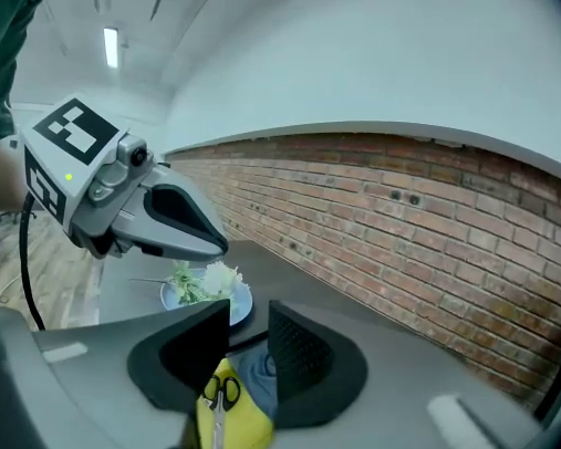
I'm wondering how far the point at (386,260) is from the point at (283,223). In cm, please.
54.7 cm

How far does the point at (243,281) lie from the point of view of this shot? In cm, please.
59.9 cm

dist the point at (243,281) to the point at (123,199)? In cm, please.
55.1 cm

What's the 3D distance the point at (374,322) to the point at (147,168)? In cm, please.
75.8 cm

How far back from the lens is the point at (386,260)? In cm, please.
61.5 cm

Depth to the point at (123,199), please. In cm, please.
10.1 cm

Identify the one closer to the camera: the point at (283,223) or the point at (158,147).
the point at (283,223)

